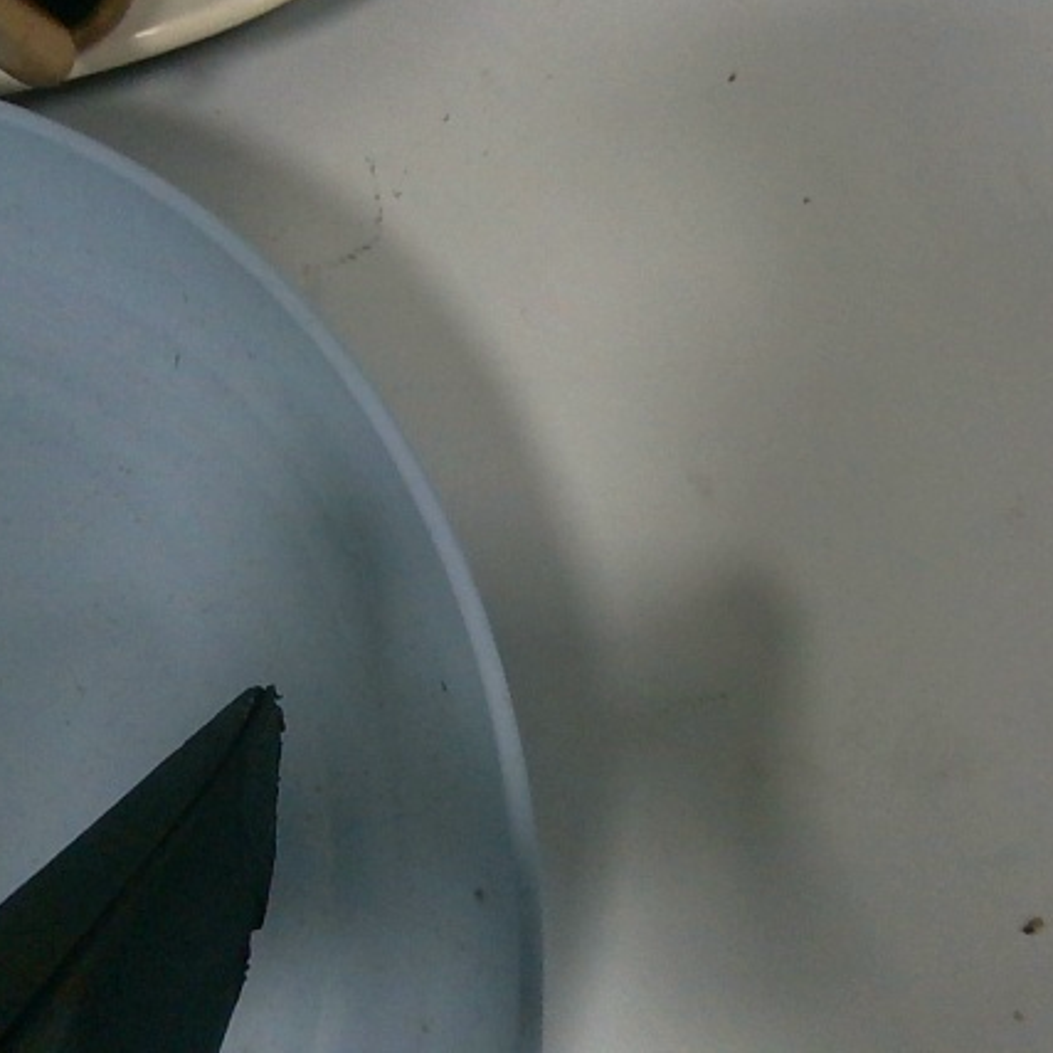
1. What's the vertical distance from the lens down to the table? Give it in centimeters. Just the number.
13.7
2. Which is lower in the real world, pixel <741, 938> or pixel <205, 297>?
pixel <741, 938>
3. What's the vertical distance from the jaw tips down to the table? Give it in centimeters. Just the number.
3.4
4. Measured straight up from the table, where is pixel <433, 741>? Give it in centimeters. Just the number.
2.0
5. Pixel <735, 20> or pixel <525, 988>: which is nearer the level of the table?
pixel <735, 20>
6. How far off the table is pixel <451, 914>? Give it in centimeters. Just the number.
2.0
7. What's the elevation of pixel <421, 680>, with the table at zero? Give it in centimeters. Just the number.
2.0
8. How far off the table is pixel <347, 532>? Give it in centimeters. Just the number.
1.7
